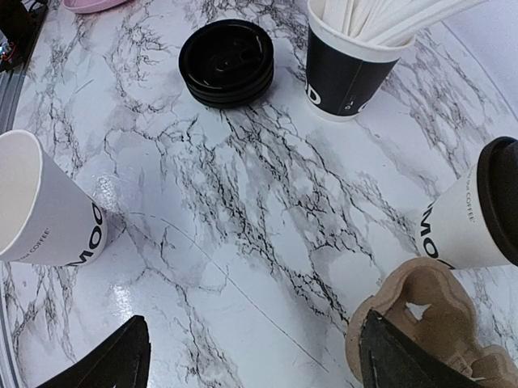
How far is it, along the gripper's heading, from the fingertips to the brown pulp cup carrier at (423, 282) (inches)? Just the number. -> 3
How far is it, along the gripper's heading, from the fingertips to the marble at (261, 216) (inches)? Just the number. -> 5
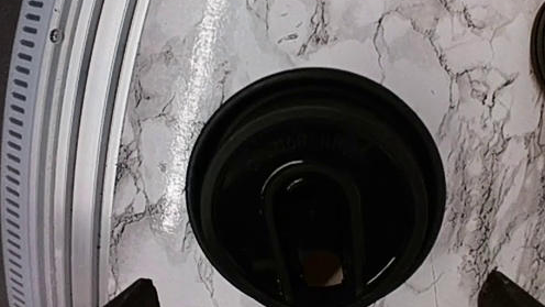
How far is it, along the gripper's heading, from the fingertips to the black lid at (317, 182) (inches)? Just the number. -> 1
